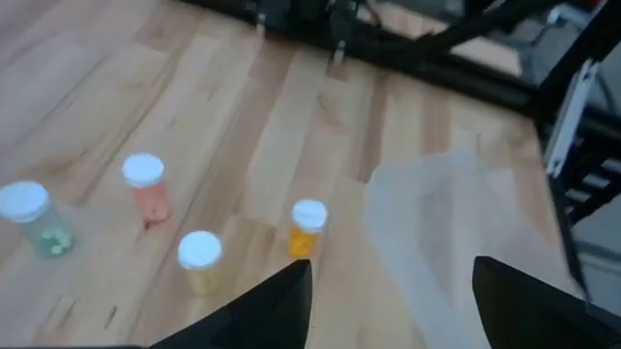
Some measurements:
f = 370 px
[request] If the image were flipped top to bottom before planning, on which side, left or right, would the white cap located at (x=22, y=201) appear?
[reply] left
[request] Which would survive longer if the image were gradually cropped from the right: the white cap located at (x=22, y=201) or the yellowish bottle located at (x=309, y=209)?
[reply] the white cap
